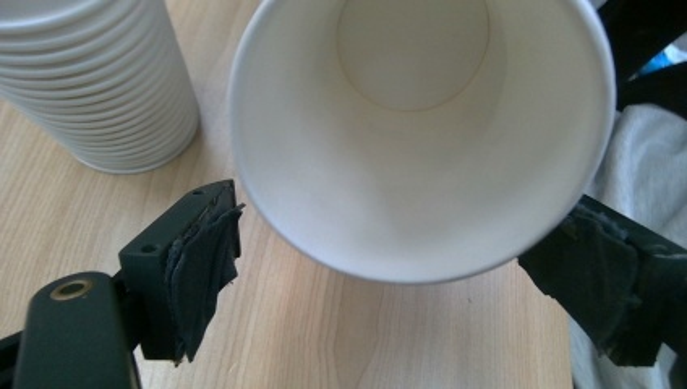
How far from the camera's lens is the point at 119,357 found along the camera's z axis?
4.8 cm

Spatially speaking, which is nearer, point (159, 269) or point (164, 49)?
point (159, 269)

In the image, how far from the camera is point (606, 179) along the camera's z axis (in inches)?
9.54

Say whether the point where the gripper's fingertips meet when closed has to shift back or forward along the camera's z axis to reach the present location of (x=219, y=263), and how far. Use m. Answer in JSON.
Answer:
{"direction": "back", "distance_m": 0.031}

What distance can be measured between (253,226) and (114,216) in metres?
0.07

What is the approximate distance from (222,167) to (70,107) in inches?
3.06

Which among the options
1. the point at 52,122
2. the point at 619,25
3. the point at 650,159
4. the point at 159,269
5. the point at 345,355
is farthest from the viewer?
the point at 619,25

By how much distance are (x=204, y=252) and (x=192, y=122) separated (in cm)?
14.0

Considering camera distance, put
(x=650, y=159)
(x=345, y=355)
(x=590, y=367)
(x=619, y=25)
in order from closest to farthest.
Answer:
(x=345, y=355) < (x=590, y=367) < (x=650, y=159) < (x=619, y=25)

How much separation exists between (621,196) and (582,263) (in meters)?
0.20

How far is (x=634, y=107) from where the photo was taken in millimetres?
270

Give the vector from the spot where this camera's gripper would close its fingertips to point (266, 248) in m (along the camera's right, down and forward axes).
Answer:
(-0.051, 0.027, 0.076)

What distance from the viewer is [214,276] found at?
7.9cm

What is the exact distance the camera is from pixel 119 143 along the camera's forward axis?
0.16 m

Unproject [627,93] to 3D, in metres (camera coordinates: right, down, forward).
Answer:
(0.239, -0.086, 0.294)

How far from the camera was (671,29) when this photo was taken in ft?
1.06

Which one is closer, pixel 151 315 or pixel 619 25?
pixel 151 315

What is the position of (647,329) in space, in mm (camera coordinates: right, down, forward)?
(57, 26, 66)

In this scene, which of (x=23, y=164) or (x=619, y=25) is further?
(x=619, y=25)

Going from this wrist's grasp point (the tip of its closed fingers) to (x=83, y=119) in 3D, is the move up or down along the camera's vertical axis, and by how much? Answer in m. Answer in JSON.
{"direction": "up", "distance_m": 0.032}

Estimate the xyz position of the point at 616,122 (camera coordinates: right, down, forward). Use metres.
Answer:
(0.218, -0.058, 0.278)

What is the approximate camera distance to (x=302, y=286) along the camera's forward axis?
0.606 feet

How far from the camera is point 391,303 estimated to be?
7.48 inches

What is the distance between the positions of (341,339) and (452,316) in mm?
64

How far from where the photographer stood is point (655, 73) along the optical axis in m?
0.29

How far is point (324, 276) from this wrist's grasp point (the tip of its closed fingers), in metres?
0.09

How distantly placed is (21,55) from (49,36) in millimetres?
12
